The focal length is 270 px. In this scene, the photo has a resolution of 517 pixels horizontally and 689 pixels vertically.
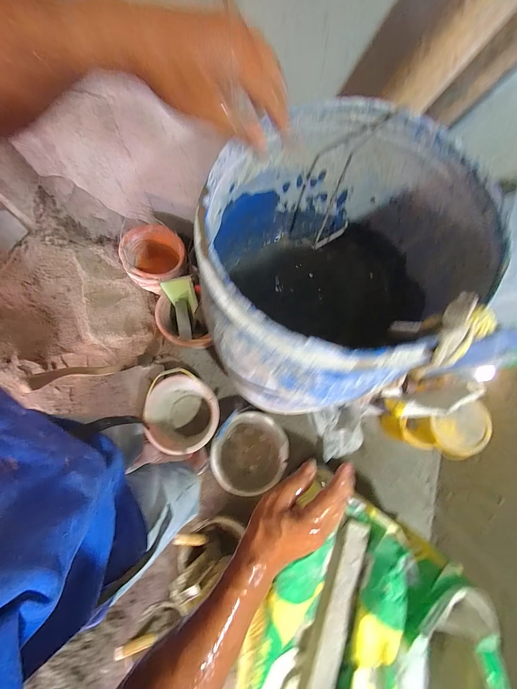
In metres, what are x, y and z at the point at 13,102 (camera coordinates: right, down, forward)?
(-0.197, -0.194, 0.222)

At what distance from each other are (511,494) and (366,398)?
506mm

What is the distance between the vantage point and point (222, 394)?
1235 mm

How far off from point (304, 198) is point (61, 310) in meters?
1.202

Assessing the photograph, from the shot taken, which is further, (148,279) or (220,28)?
(148,279)

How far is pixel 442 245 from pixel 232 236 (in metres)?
0.438

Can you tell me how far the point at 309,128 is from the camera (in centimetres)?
47.1

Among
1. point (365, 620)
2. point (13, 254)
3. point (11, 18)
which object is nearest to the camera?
point (11, 18)

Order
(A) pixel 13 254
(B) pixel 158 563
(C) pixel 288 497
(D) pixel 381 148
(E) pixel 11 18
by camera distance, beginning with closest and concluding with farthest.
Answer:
(E) pixel 11 18 < (C) pixel 288 497 < (D) pixel 381 148 < (B) pixel 158 563 < (A) pixel 13 254

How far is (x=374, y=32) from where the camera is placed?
1.938ft

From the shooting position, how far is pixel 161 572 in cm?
104.4

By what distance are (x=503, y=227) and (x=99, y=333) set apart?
4.342 ft

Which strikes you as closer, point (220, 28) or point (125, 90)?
point (220, 28)

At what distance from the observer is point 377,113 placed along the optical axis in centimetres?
44.5

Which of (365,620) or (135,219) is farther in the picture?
(135,219)

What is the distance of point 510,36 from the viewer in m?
0.448

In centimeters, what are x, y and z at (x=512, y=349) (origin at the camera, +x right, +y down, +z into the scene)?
(56.1, 1.4, 61.7)

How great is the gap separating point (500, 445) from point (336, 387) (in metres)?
0.920

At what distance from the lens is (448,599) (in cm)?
53.4

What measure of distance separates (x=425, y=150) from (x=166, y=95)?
16.49 inches

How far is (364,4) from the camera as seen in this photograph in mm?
545

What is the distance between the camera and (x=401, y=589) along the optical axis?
0.562 meters

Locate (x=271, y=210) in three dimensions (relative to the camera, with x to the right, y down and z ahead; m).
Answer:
(0.031, -0.329, 0.688)
